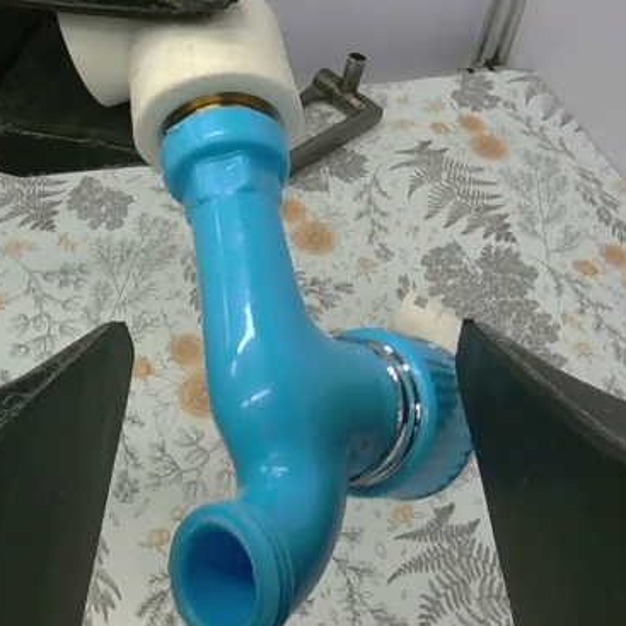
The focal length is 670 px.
<question>Would cropping away the left half of this picture keep the small white fitting @ <422, 314> in view?</question>
<answer>yes</answer>
<question>To slide the faucet @ <272, 396> away from the small white fitting @ <422, 314>, which way do I push it, right or left, from the camera's view?</question>
<answer>left</answer>
